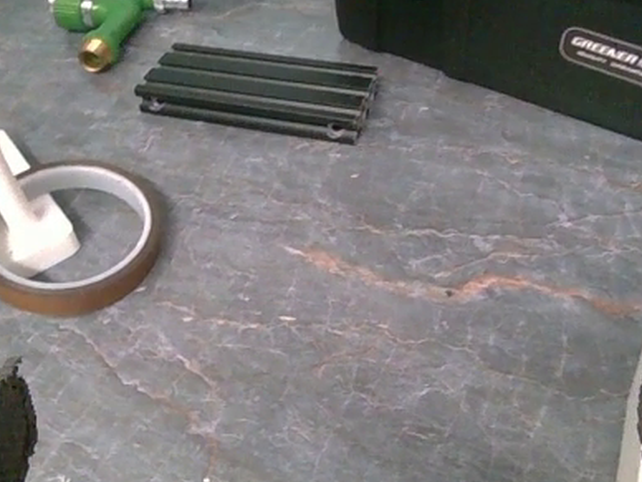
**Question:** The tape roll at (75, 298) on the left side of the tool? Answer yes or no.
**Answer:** yes

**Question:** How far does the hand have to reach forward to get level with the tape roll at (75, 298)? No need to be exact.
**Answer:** 7 in along the approach axis.

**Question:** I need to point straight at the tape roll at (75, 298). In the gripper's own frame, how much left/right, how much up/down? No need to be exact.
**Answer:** It's 5 in to the left and 5 in down in the gripper's frame.

